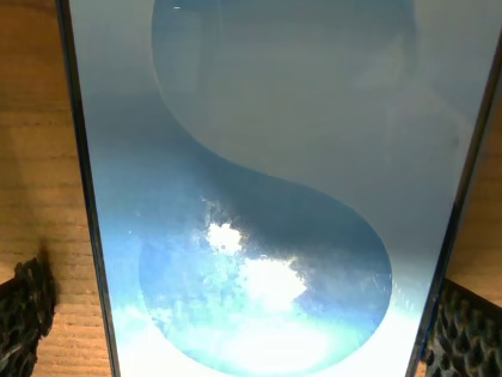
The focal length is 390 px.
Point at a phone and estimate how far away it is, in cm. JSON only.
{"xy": [286, 67], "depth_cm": 6.9}
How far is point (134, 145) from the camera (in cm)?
7.6
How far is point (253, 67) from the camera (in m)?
0.07
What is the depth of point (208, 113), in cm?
7.3
